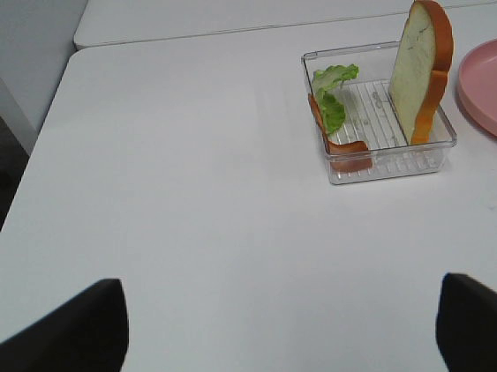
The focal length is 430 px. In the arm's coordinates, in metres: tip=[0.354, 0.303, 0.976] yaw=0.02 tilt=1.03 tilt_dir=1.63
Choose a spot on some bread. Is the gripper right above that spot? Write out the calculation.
Bread: pixel (418, 81)
Spot straight below the gripper: below the image
Error right in the image ~ 0.137 m
Error up in the image ~ 0.326 m
Image right, in the arm's axes = (cos(yaw), sin(yaw)) = (cos(0.02), sin(0.02)) = (1.000, 0.020)
Image up, in the arm's axes = (-sin(yaw), cos(yaw)) = (-0.020, 1.000)
Move = error right * image right + error up * image up = 0.137 * (1.000, 0.020) + 0.326 * (-0.020, 1.000) = (0.130, 0.329) m
Target = tip + move = (0.354, 0.303) + (0.130, 0.329) = (0.484, 0.632) m
Length of the move = sqrt(0.130**2 + 0.329**2) = 0.354 m
Lined up (within 0.02 m)? 0.354 >= 0.02, so no
